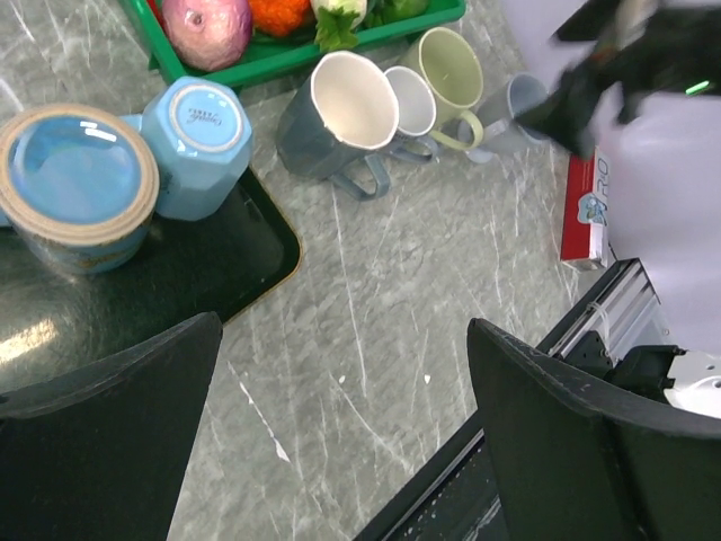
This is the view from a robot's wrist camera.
Input: From the camera's view, the space between the large grey mug near [338, 113] and the light blue mug near [203, 130] lies on which side of the large grey mug near [338, 113], left or right?
Output: left
Input: Suppose the large grey mug near [338, 113] gets carried past the light blue mug near [203, 130] to its far side. Would it go left or right across the image?
Output: left
